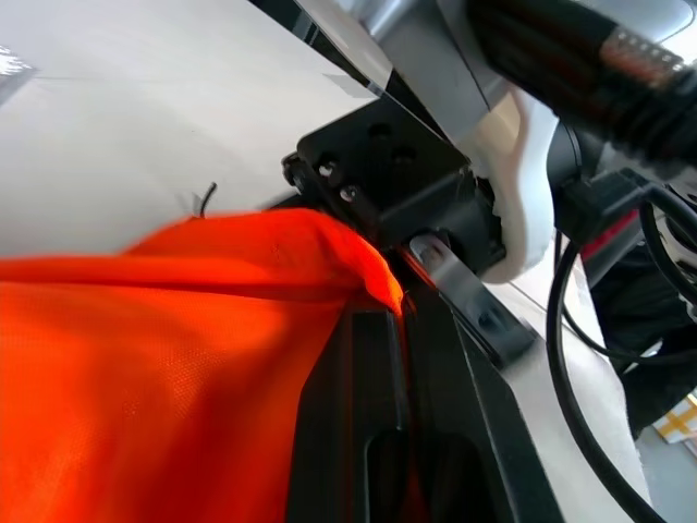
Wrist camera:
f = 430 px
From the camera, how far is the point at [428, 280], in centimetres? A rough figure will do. It's 11cm away.
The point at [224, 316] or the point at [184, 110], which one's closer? The point at [224, 316], it seems.
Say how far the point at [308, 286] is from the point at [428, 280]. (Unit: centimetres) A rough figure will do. I get 3cm.
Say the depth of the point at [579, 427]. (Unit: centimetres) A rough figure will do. It's 15cm away.
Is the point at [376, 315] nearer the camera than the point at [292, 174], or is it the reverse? the point at [376, 315]
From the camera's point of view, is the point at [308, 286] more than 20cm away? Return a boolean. False
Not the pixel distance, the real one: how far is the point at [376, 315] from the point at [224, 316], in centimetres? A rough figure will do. That's roughly 4cm.
